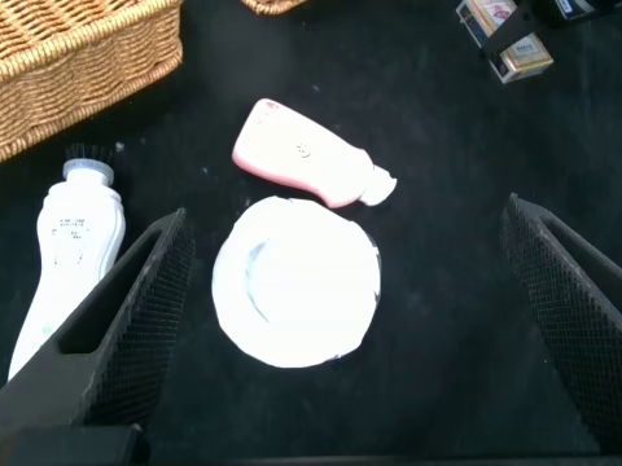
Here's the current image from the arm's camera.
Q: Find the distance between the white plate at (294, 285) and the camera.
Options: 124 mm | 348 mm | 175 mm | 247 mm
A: 247 mm
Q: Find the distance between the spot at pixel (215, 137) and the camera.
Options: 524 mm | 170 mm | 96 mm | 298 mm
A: 298 mm
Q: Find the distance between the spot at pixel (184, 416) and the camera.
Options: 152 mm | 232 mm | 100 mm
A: 232 mm
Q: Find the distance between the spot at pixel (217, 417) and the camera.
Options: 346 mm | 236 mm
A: 236 mm
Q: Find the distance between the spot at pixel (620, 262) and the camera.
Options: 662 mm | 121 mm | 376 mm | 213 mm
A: 376 mm
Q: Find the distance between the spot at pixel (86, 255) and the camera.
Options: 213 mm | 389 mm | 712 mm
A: 213 mm
